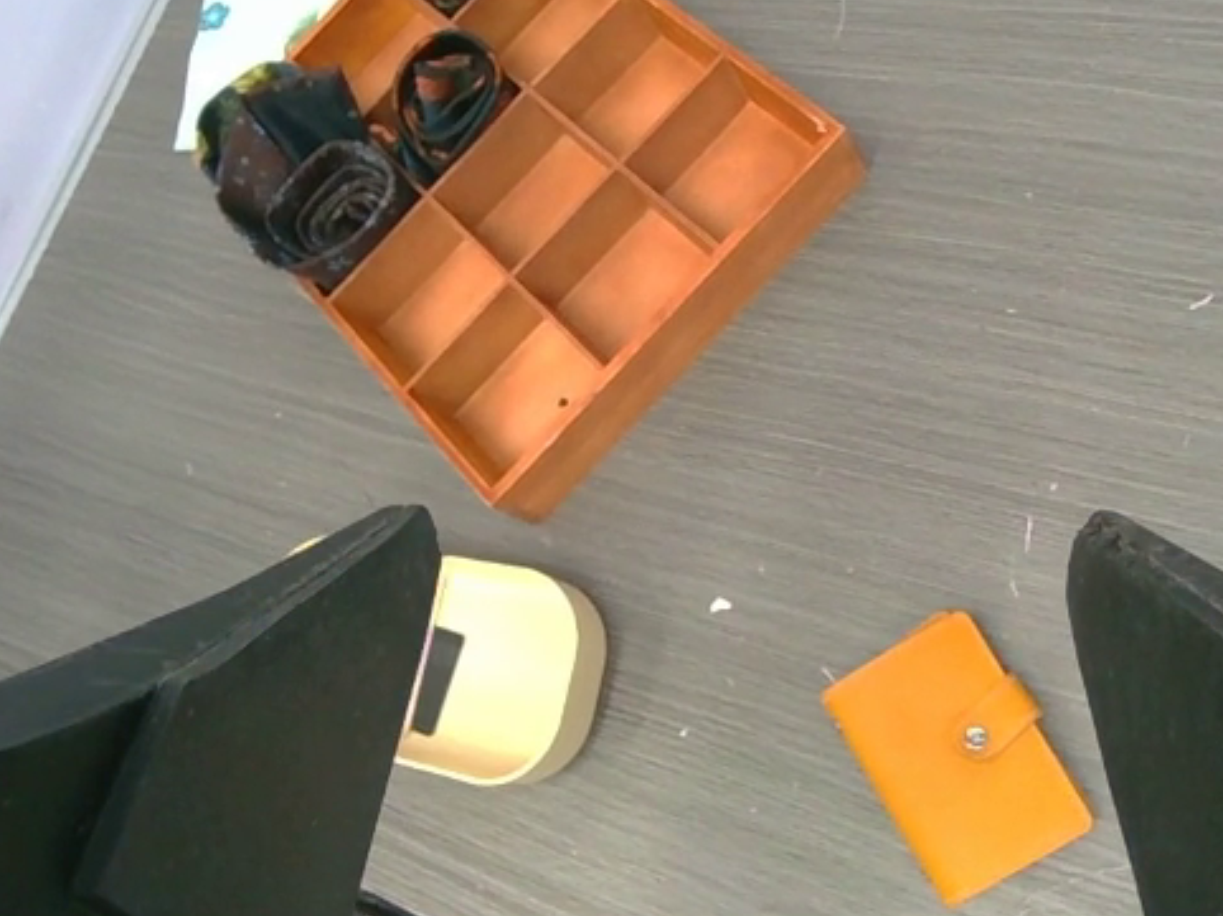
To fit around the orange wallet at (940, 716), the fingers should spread 3.0 inches.
